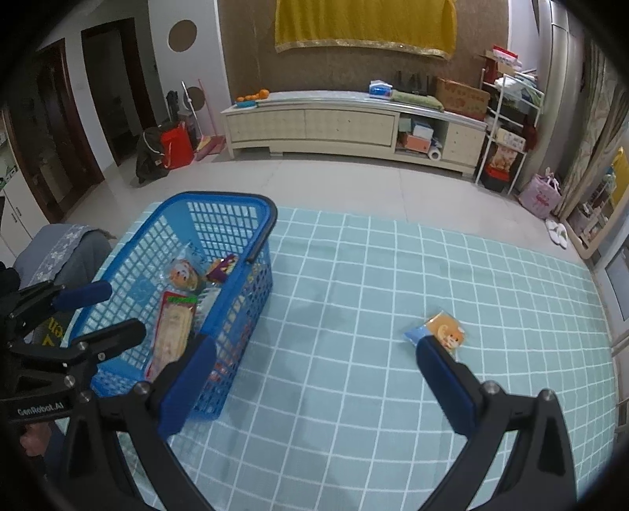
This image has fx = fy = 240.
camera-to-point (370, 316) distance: 30.5 centimetres.
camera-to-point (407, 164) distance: 141.0 centimetres.
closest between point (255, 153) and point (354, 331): Point (354, 331).
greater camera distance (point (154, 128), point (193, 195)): Point (154, 128).
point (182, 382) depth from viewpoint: 7.1 centimetres.
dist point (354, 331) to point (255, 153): 164.9 centimetres.
